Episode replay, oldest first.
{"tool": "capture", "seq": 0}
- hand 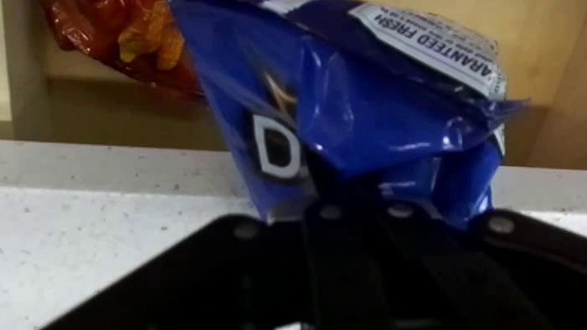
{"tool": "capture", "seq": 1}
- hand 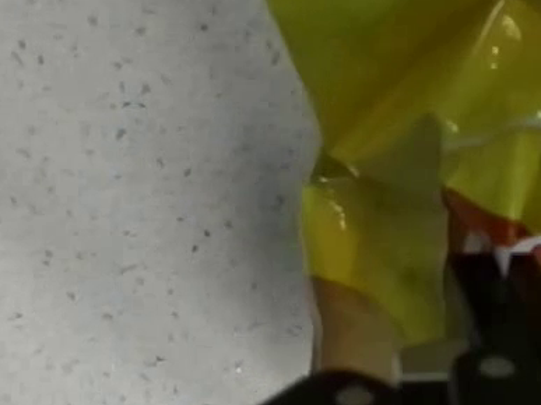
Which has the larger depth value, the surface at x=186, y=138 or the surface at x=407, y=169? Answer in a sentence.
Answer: In terms of distance to the camera, between the surface at x=186, y=138 and the surface at x=407, y=169 the larger belongs to the surface at x=186, y=138.
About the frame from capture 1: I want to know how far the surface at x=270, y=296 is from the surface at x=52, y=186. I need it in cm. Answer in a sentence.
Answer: The distance separating the surface at x=270, y=296 and the surface at x=52, y=186 is roughly 6.8 centimeters.
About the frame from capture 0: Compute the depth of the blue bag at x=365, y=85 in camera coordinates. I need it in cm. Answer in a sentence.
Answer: Along the camera's viewing axis, the blue bag at x=365, y=85 is 14.1 centimeters out.
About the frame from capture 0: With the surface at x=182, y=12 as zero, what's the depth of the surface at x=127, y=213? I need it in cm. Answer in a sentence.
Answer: From the viewpoint, the surface at x=127, y=213 is farther than the surface at x=182, y=12 by approximately 10.1 centimeters.
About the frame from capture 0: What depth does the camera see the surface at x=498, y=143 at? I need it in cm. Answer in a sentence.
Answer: The depth of the surface at x=498, y=143 is 14.7 centimeters.
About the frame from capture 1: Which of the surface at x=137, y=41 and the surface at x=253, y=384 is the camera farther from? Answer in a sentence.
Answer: Of the surface at x=137, y=41 and the surface at x=253, y=384, the one sitting further away is the surface at x=253, y=384.
